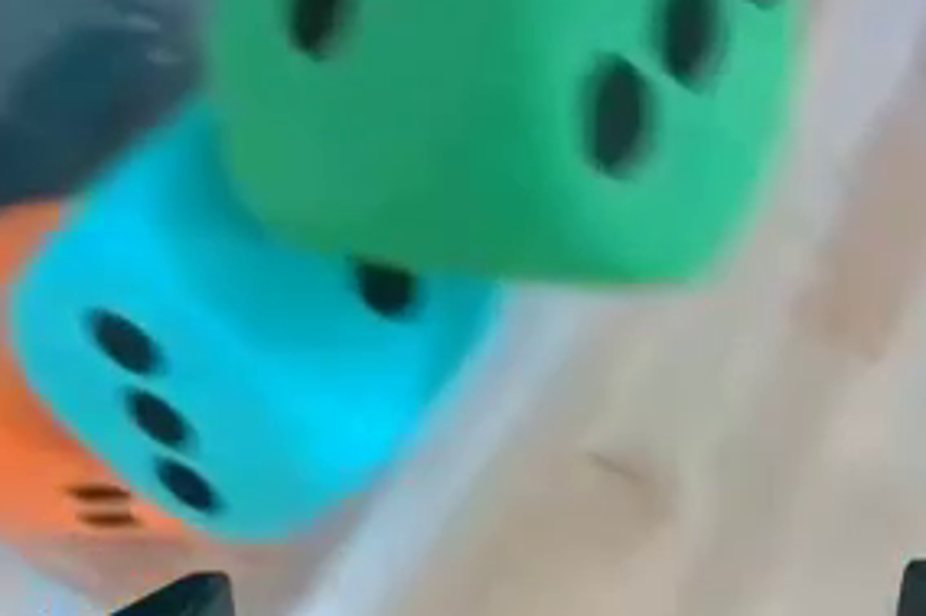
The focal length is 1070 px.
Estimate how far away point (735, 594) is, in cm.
37.0
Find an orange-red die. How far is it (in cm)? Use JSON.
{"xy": [34, 487], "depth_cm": 30.0}
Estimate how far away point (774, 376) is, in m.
0.400
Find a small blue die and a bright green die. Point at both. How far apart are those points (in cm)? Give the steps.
Small blue die: pixel (246, 360), depth ≈ 20.3 cm
Bright green die: pixel (500, 63), depth ≈ 14.1 cm
Difference across the image ≈ 5.9 cm
Depth difference = 20.3 − 14.1 = 6.2 cm
Straight-line distance = √(difference across the image² + depth difference²) = √(5.9² + 6.2²) = 8.6 cm
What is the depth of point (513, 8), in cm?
13.9
